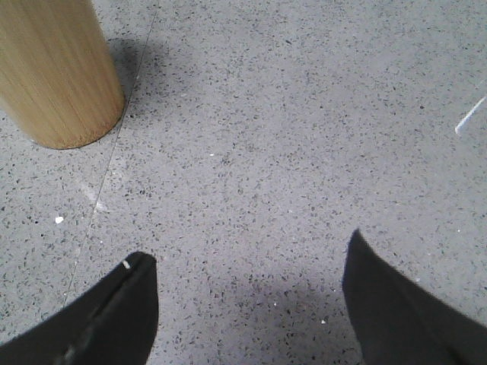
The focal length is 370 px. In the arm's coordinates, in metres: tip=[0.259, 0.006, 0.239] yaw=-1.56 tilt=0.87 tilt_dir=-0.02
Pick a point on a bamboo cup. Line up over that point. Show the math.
Bamboo cup: pixel (62, 93)
Going straight down, the gripper lands at: (244, 329)
Error right in the image ≈ -0.110 m
Error up in the image ≈ 0.128 m
Image right, in the arm's axes = (cos(yaw), sin(yaw)) = (cos(-1.56), sin(-1.56)) = (0.011, -1.000)
Image up, in the arm's axes = (-sin(yaw), cos(yaw)) = (1.000, 0.011)
Move = error right × image right + error up × image up = -0.110 × (0.011, -1.000) + 0.128 × (1.000, 0.011) = (0.127, 0.111) m
New position = tip + move = (0.259, 0.006) + (0.127, 0.111) = (0.386, 0.117) m
Length of the move = √(0.127² + 0.111²) = 0.169 m
Lined up before the move (within 0.02 m)? 0.169 ≥ 0.02, so no
